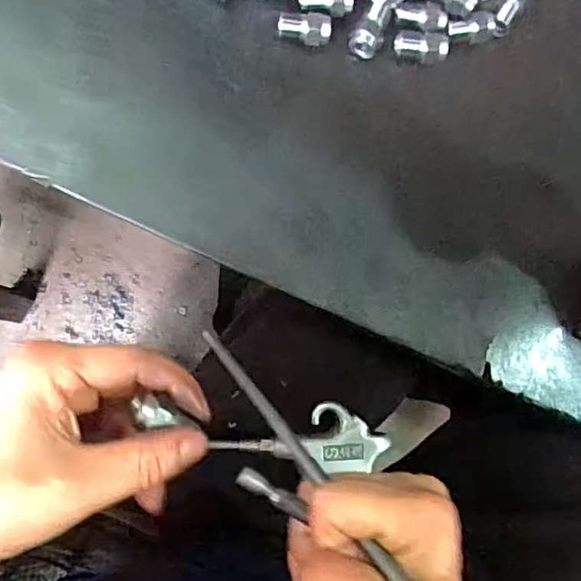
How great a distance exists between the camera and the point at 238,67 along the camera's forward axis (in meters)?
0.327

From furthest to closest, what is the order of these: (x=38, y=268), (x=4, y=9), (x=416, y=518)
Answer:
(x=38, y=268), (x=4, y=9), (x=416, y=518)

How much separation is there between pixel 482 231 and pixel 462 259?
0.067 ft

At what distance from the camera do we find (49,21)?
12.41 inches

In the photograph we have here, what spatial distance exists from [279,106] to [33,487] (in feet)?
0.756

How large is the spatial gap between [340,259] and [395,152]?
7.0 cm

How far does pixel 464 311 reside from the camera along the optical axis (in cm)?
32.7

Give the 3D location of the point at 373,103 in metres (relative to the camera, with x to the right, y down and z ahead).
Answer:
(0.048, -0.109, 0.333)

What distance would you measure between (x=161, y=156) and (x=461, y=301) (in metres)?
0.188

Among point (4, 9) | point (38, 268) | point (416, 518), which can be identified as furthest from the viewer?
point (38, 268)

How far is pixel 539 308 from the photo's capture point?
332 mm

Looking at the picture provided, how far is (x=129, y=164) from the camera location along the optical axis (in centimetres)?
31.6

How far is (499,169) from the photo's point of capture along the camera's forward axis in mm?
335

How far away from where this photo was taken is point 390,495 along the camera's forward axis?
217 mm

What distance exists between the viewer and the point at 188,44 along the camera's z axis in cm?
32.3

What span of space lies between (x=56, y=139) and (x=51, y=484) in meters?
0.188

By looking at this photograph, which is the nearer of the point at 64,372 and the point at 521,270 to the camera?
the point at 64,372

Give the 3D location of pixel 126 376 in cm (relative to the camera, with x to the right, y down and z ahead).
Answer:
(-6.7, 3.5, 23.6)

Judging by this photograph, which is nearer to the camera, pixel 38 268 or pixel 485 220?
pixel 485 220

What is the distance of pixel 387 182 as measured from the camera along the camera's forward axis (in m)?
0.327

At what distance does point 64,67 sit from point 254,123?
10.8cm

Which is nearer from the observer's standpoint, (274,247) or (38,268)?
(274,247)

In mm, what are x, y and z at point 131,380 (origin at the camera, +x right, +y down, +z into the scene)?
(-66, 37, 238)
